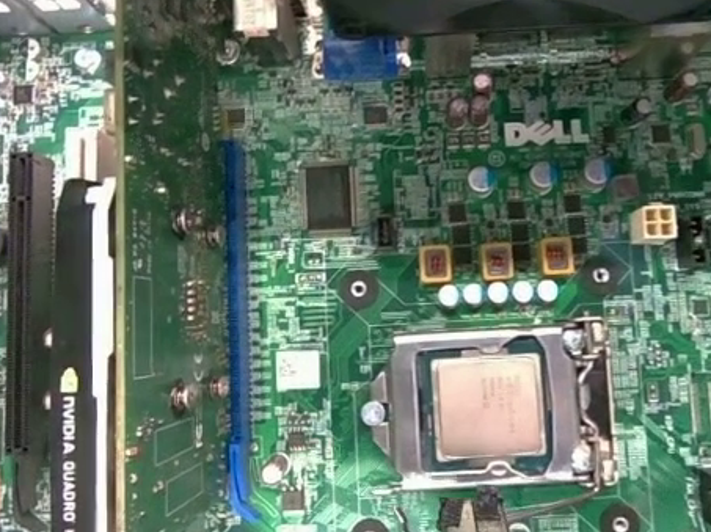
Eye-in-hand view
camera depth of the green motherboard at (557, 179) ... 195 millimeters
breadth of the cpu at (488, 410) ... 32 millimeters
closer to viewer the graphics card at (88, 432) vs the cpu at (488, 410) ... the graphics card
